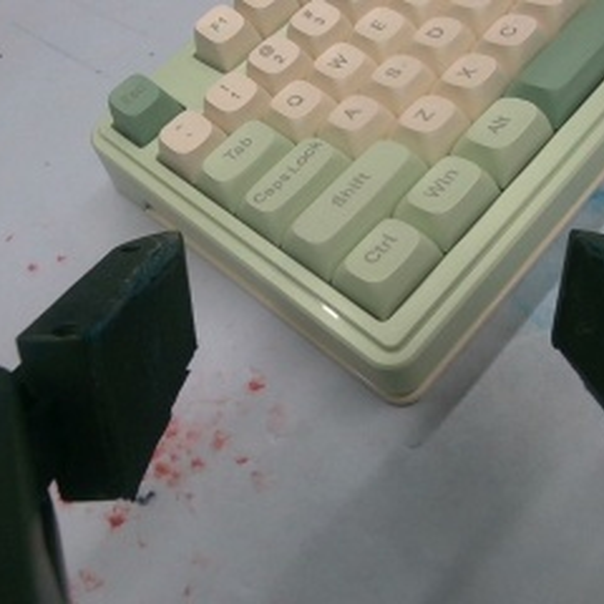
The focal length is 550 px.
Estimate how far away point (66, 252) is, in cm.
20.2
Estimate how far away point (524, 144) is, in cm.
13.9
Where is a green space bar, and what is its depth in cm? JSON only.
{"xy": [572, 66], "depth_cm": 14.5}
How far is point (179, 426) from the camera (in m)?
0.15
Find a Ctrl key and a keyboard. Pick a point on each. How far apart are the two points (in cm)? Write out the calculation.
Ctrl key: at (388, 262), depth ≈ 12.8 cm
Keyboard: at (368, 144), depth ≈ 15.2 cm
Offset in the image plane ≈ 3.5 cm
Depth offset = 15.2 - 12.8 = 2.4 cm
Distance = √(offset in the image plane² + depth offset²) = √(3.5² + 2.4²) = 4.2 cm
